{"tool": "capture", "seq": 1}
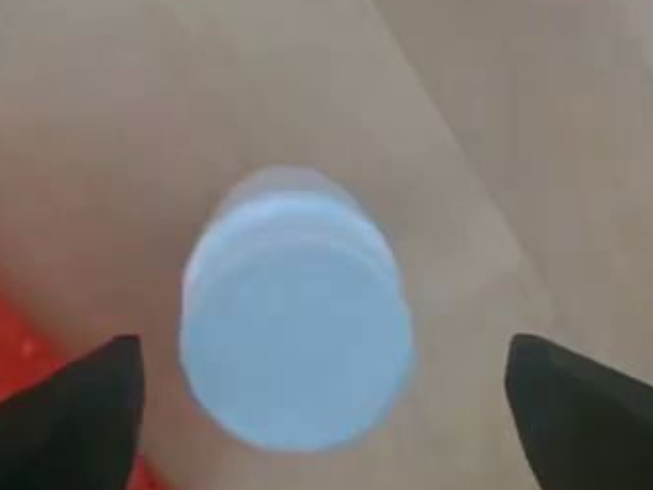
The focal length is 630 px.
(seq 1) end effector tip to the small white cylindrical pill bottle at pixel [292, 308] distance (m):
0.02
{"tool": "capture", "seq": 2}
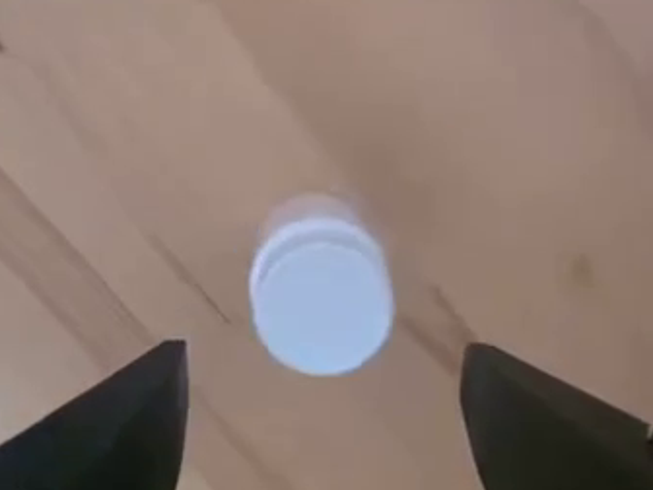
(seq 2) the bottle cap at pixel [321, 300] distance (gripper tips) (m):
0.05
